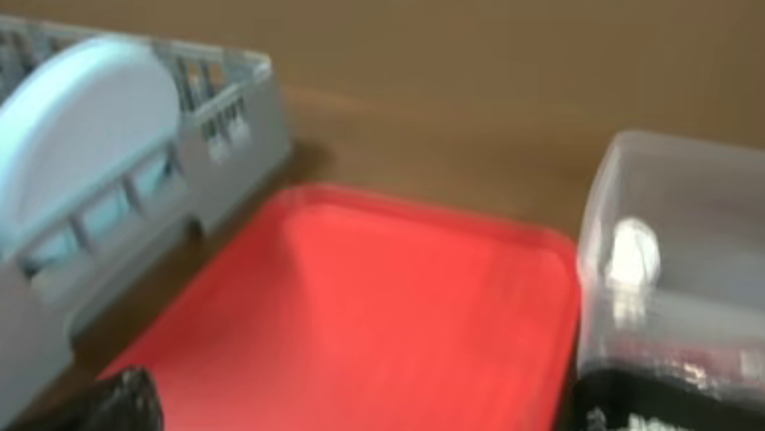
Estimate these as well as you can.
- distance, fingertips to the red tray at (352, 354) (centimeters): 39.4
